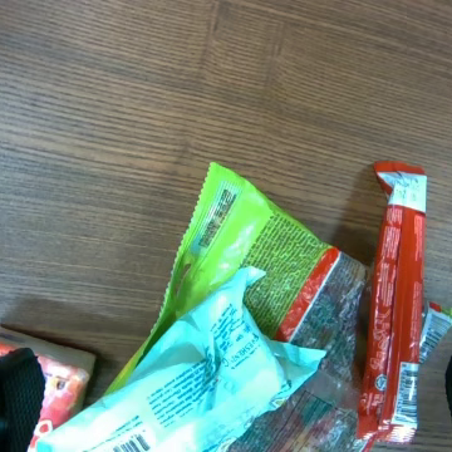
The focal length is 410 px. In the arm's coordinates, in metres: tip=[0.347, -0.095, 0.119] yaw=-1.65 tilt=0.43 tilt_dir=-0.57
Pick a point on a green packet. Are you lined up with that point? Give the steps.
Green packet: pixel (241, 232)
Spot straight below the gripper: (196, 274)
Gap right in the picture ≈ 0.022 m
Gap up in the picture ≈ 0.022 m
Picture right, in the arm's axes = (cos(yaw), sin(yaw)) = (cos(-1.65), sin(-1.65)) = (-0.079, -0.997)
Picture up, in the arm's axes = (-sin(yaw), cos(yaw)) = (0.997, -0.079)
Move = gap right × picture right + gap up × picture up = 0.022 × (-0.079, -0.997) + 0.022 × (0.997, -0.079) = (0.020, -0.024) m
Goal = tip + move = (0.347, -0.095) + (0.020, -0.024) = (0.367, -0.119) m
Distance to move = √(0.020² + (-0.024)²) = 0.031 m
Lined up (within 0.02 m)? 0.031 ≥ 0.02, so no
